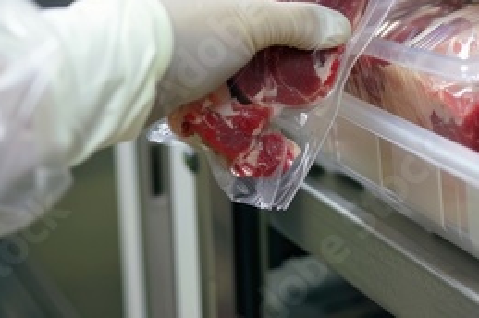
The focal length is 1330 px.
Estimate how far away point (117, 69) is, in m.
0.800
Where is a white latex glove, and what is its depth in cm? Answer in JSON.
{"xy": [163, 48], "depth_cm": 81.5}
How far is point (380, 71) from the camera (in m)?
0.897
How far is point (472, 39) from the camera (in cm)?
88.8
